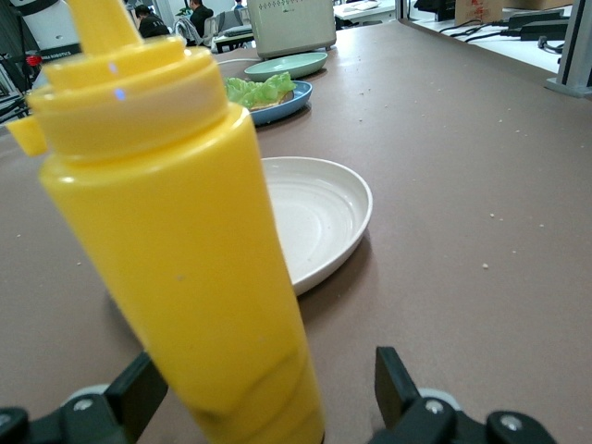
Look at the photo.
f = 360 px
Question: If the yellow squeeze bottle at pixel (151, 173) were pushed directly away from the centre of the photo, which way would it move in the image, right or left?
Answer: left

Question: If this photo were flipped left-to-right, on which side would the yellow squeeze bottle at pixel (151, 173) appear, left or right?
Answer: right

